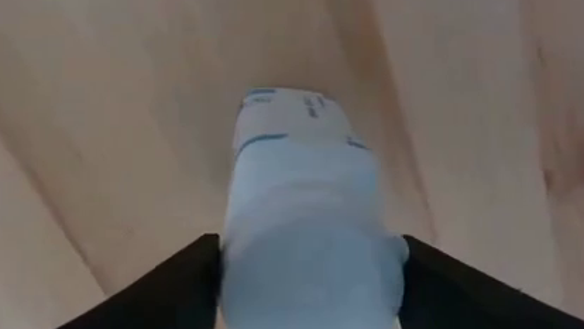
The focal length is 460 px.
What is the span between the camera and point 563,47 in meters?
0.170

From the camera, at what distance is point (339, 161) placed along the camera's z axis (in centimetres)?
10.5

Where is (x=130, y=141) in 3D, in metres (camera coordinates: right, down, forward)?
(-0.060, -0.008, 0.167)

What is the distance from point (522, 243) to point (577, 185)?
0.032 metres

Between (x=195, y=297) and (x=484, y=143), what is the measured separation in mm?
141

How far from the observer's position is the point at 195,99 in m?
0.163

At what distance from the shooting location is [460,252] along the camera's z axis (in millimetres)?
200

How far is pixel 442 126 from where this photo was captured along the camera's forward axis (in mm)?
177

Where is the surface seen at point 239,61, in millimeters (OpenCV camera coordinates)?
(-19, -36, 160)

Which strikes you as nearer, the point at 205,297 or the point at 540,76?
the point at 205,297

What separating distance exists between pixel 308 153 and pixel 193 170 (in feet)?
0.262

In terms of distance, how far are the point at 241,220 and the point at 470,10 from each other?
119mm

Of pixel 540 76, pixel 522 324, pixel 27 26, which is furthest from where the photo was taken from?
pixel 540 76

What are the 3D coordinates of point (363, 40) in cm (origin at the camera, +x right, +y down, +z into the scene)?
(2.5, -4.3, 16.2)

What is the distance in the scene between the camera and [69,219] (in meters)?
0.176

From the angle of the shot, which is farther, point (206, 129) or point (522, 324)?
point (206, 129)

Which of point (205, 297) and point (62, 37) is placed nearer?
point (205, 297)

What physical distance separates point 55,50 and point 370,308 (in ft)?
0.431

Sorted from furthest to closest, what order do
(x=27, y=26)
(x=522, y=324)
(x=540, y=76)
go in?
1. (x=540, y=76)
2. (x=27, y=26)
3. (x=522, y=324)

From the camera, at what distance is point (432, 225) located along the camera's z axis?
19.4 centimetres

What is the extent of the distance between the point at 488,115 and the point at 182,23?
117mm

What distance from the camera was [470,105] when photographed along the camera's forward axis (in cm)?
17.5

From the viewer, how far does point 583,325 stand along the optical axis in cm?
6.7
